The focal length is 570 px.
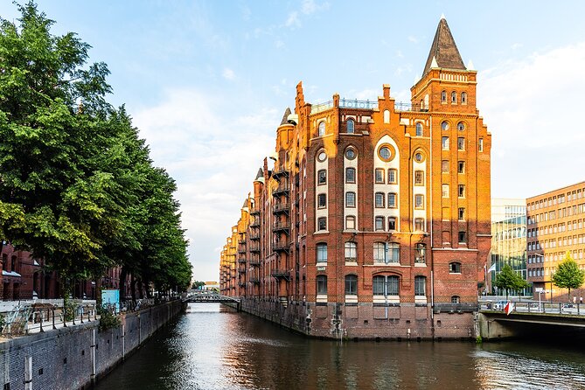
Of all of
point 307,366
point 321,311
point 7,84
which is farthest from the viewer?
point 321,311

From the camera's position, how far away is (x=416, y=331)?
57.2 m

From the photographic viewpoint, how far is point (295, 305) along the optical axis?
220 ft

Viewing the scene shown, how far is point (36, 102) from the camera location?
26.2 metres

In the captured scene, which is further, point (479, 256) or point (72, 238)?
point (479, 256)

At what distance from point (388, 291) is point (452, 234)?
900cm

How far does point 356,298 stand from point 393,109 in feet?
65.8

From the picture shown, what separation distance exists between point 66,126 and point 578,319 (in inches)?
1616

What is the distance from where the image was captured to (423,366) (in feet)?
132

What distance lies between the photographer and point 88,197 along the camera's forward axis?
25.8 m

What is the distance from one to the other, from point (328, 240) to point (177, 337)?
66.7ft

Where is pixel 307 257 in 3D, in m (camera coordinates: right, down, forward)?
(1.55, 6.51, 59.84)

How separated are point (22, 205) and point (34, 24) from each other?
904 cm

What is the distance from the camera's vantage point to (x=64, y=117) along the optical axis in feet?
83.3

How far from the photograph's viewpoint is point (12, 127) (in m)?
23.8

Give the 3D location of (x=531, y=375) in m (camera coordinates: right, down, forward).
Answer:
(15.55, 11.76, 37.44)

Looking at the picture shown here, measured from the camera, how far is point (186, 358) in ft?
146

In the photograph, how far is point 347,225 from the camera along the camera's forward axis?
2307 inches

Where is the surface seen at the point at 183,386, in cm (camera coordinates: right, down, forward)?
(-625, 1097, 3284)

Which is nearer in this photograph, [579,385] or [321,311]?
[579,385]

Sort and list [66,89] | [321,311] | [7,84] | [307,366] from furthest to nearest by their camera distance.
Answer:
[321,311] > [307,366] > [66,89] > [7,84]

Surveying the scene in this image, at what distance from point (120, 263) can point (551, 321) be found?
122 ft
